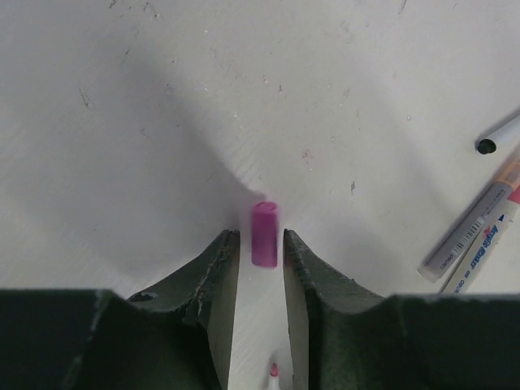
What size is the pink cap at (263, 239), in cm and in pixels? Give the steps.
Actual size ≈ 3.2 cm
Edge pixels: (263, 266), (265, 201)
Size in the image = √((265 - 263)² + (266 - 201)²) = 65 px
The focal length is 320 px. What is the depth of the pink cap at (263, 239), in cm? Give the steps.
Depth = focal length · actual size / size in the image = 320 · 3.2 / 65 = 15.8 cm
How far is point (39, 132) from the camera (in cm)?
11.2
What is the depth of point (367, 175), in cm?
17.1
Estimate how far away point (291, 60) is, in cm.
13.8
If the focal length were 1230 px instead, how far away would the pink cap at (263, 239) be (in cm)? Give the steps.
Depth = focal length · actual size / size in the image = 1230 · 3.2 / 65 = 60.6 cm
